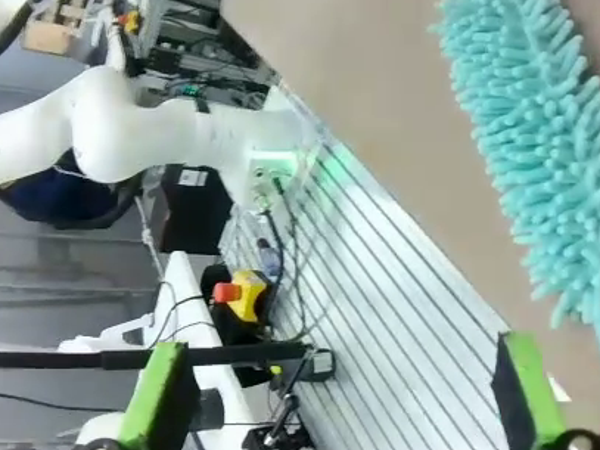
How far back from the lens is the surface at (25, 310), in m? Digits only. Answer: 3.721
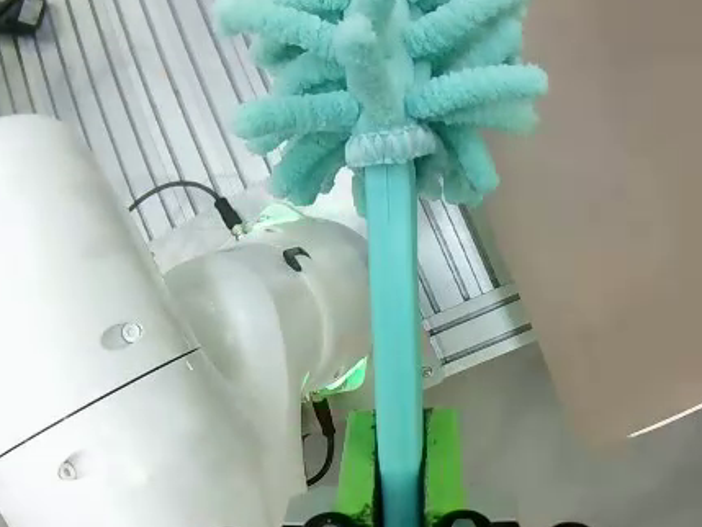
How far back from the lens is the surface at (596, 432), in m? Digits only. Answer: 0.370
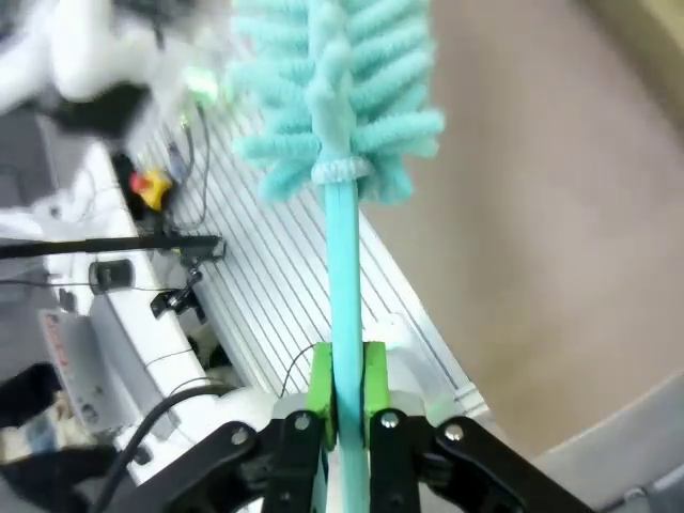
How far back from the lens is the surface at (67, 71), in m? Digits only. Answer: 0.499
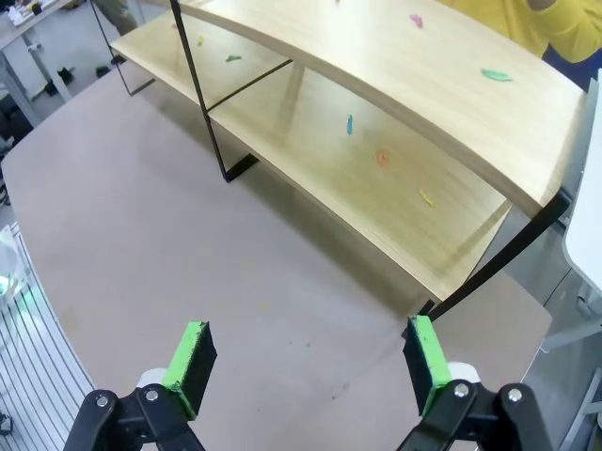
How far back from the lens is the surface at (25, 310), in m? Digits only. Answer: 0.617
